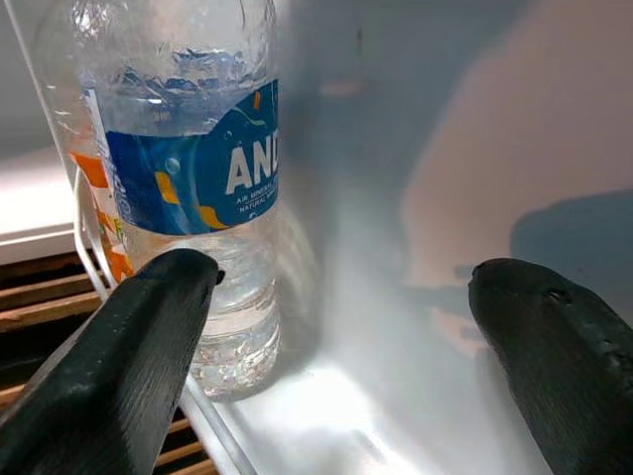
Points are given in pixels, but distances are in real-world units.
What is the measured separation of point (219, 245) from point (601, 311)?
11.7 cm

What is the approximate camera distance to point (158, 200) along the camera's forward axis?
128mm

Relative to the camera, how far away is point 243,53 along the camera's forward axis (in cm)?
12.0

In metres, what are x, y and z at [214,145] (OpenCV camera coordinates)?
(-0.031, -0.027, 0.121)

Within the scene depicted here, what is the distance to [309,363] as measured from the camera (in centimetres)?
21.4

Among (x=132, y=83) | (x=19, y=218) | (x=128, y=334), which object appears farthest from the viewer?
(x=19, y=218)

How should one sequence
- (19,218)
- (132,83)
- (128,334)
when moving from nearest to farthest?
(128,334) → (132,83) → (19,218)

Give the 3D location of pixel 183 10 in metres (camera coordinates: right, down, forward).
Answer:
(-0.034, -0.058, 0.102)

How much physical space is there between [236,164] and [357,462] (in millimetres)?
131

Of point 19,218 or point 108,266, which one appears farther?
point 19,218

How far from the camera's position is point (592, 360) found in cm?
6.5

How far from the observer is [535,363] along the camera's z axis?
3.15 inches

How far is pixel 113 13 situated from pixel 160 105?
0.024 metres

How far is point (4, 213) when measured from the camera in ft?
1.165

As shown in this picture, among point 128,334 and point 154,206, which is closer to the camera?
point 128,334

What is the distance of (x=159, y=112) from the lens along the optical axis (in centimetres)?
11.4

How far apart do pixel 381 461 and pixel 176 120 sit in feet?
0.499

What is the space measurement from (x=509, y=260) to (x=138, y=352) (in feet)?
0.253

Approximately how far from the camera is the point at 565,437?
0.072 meters

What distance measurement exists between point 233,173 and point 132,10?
51 millimetres

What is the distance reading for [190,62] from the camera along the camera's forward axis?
0.111m

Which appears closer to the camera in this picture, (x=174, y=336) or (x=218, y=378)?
(x=174, y=336)

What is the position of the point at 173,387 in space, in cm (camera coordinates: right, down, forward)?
(-2.7, 2.8, 7.6)
